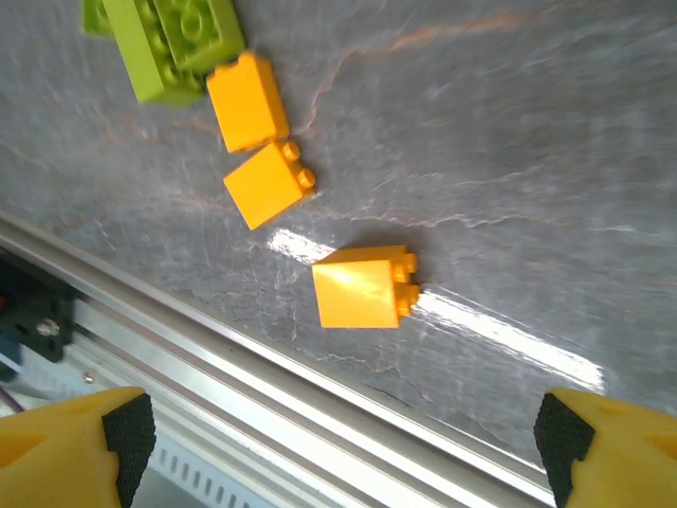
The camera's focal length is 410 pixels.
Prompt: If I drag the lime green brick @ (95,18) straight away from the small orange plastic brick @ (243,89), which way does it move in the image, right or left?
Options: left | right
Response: left

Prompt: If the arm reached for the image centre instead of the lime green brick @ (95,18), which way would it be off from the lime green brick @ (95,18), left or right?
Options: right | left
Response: right

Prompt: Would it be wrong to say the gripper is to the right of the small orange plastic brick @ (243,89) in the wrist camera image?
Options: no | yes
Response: no

